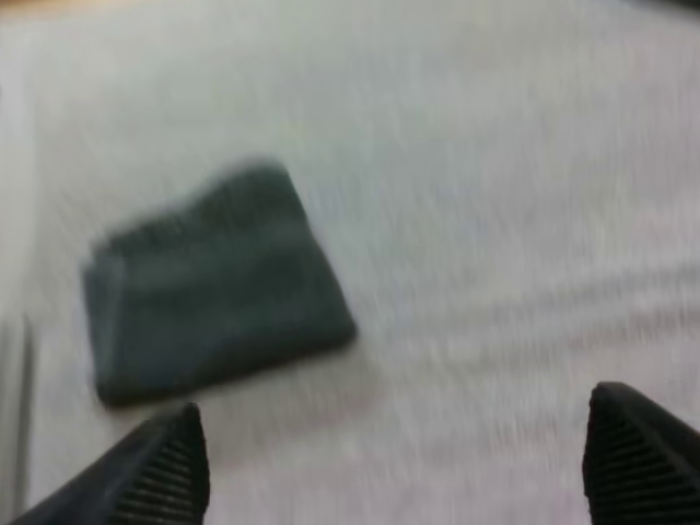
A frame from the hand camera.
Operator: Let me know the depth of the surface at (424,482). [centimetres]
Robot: 33.8 centimetres
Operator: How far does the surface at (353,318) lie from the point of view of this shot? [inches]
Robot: 15.6 inches
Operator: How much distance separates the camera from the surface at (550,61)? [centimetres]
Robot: 52.8 centimetres
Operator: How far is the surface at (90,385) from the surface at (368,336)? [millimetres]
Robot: 163 millimetres
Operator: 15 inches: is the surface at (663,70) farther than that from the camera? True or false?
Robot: true
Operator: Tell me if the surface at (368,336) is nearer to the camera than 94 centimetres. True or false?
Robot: true
